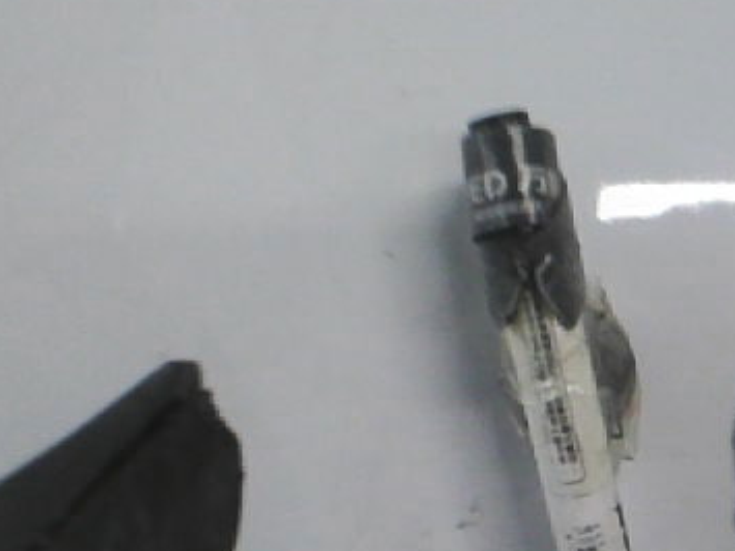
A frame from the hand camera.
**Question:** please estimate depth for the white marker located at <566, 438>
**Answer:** 19.7 cm.

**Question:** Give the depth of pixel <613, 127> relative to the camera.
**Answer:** 22.6 cm from the camera.

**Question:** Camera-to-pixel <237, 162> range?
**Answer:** Close to 23.8 cm.

